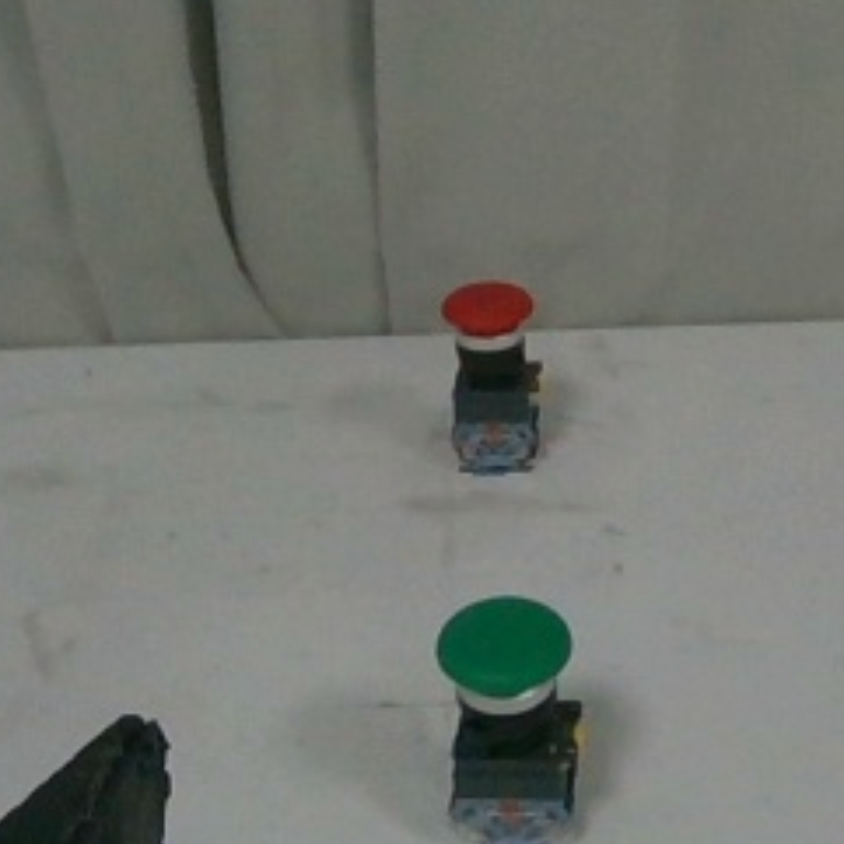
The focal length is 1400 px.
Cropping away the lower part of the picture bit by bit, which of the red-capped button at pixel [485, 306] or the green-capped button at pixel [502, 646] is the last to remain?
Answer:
the red-capped button
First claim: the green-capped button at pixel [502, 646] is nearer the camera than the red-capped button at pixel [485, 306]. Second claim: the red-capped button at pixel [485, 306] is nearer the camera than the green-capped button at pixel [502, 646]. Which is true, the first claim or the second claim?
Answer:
the first claim
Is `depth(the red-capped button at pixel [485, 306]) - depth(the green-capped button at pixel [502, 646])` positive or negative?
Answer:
positive
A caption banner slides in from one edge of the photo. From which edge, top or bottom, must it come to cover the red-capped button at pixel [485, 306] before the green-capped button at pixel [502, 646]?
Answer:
top
